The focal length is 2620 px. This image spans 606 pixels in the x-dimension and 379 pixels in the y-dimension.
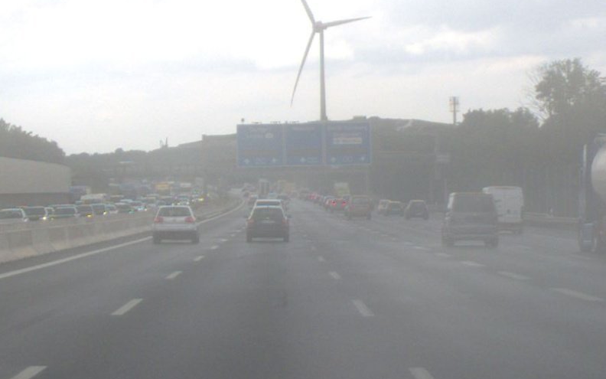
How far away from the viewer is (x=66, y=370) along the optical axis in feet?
80.0

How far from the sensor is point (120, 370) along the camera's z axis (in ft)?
81.5

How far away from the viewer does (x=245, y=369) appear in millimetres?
25006

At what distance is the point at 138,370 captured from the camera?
81.5 ft
